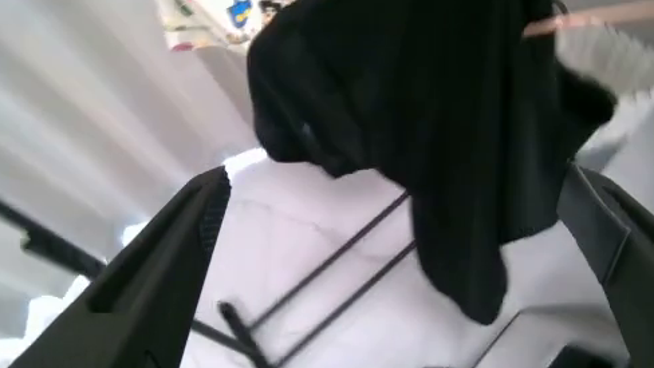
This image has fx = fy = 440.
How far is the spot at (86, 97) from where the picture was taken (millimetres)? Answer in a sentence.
Looking through the camera, the spot at (86, 97) is about 1241 mm away.

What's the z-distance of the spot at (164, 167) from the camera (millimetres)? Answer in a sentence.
Looking through the camera, the spot at (164, 167) is about 1532 mm away.

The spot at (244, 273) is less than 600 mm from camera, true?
No

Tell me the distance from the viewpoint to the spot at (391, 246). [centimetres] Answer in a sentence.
The camera sees the spot at (391, 246) at a depth of 128.6 cm.

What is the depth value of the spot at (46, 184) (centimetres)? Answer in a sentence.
The spot at (46, 184) appears at a camera distance of 131.5 cm.

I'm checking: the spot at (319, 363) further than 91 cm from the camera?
Yes

